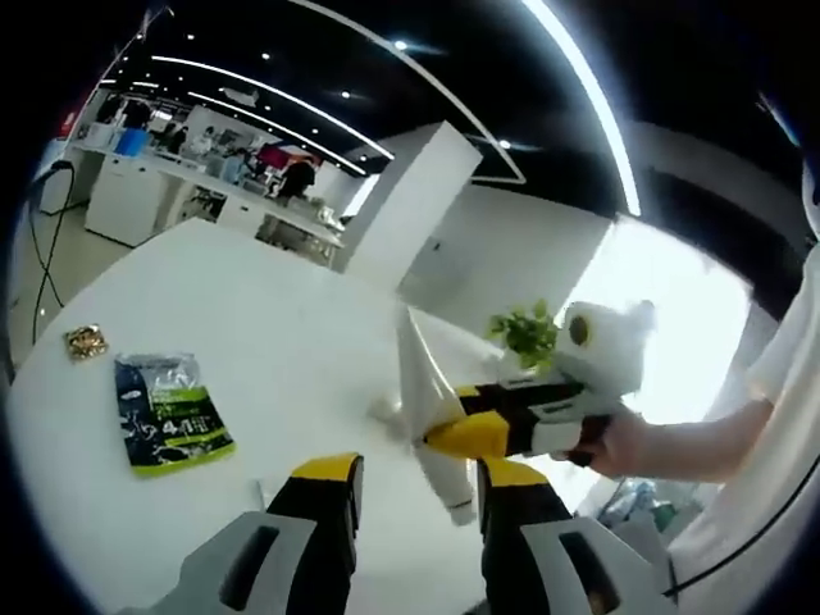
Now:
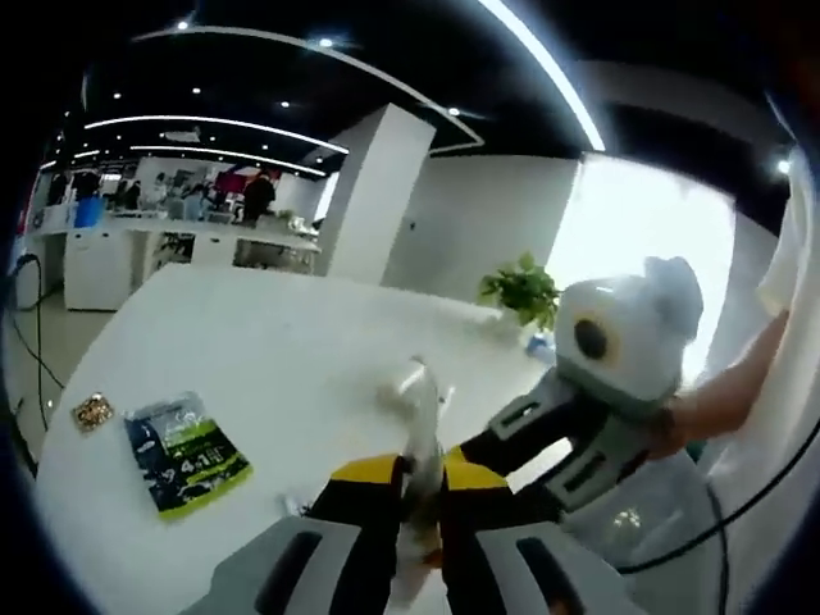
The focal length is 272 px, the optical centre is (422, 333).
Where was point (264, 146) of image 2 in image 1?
[314, 130]
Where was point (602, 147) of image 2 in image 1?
[638, 212]
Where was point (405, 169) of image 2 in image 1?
[444, 189]
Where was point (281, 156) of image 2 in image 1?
[328, 145]
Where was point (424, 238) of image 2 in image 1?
[445, 262]
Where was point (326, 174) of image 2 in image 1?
[366, 174]
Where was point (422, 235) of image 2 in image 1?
[444, 258]
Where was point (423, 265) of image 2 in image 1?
[437, 287]
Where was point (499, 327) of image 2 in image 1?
[501, 366]
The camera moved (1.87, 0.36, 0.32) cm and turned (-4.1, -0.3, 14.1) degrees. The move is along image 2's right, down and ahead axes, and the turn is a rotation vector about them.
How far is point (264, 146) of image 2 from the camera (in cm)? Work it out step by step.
Match in image 1: (314, 130)
Lens distortion: too large to triangulate
Depth: about 376.8 cm
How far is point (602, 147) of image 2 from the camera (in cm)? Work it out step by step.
Match in image 1: (638, 212)
Lens distortion: too large to triangulate
Depth: about 153.7 cm
